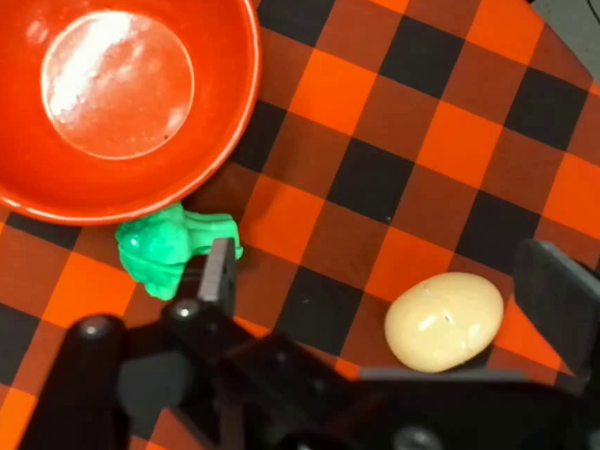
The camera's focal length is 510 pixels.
<question>Find the depth of the loose egg at 444,321.</question>
<answer>About 25.0 centimetres</answer>
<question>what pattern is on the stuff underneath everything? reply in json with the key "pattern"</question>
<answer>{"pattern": "checkered"}</answer>
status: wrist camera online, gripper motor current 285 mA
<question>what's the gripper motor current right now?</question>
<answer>285 mA</answer>
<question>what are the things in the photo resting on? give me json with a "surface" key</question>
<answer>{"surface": "a table covering"}</answer>
<question>Estimate the camera's range to the green plastic broccoli at 155,247.</question>
<answer>About 24.3 centimetres</answer>
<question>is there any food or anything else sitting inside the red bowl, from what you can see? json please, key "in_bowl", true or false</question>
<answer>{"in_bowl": false}</answer>
